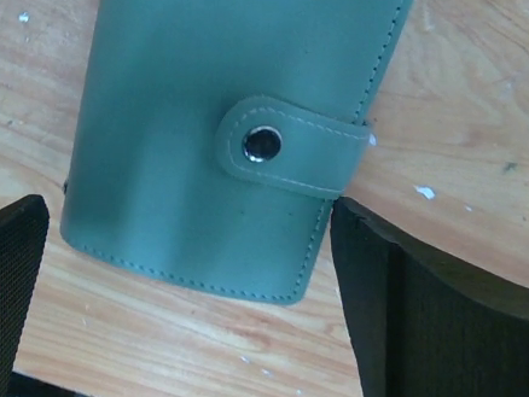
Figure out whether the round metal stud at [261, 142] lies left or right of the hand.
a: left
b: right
b
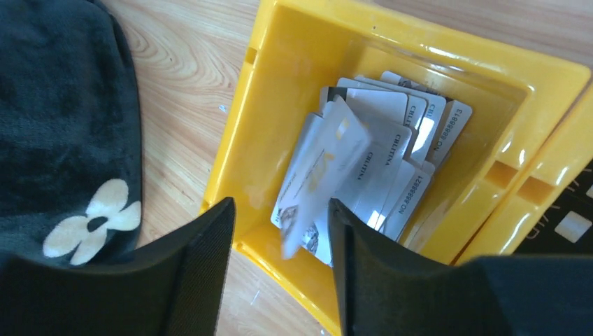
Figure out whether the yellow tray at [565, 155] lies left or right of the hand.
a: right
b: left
a
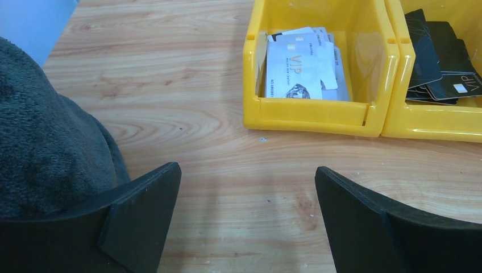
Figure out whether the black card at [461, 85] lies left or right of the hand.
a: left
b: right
b
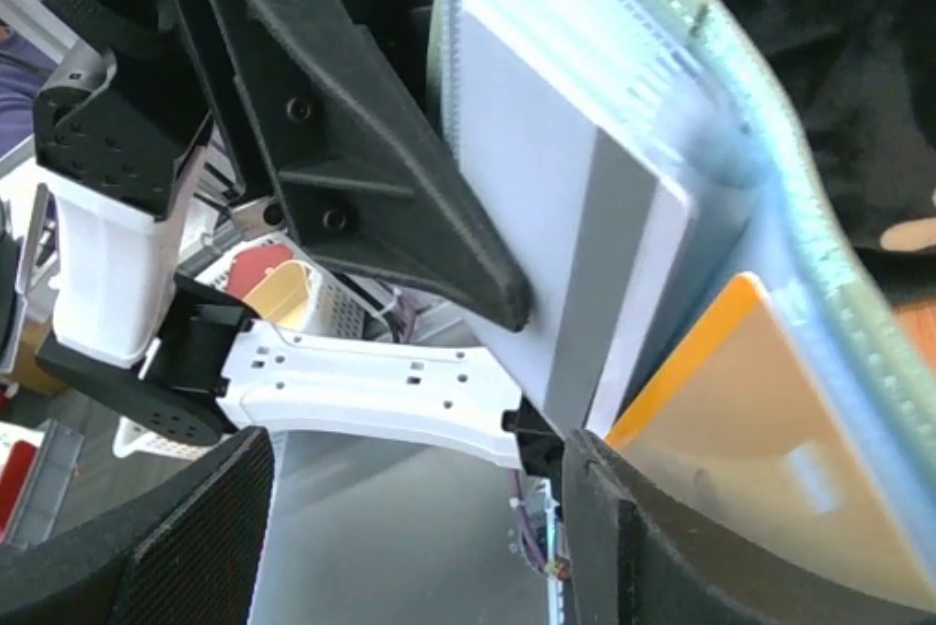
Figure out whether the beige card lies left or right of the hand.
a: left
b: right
b
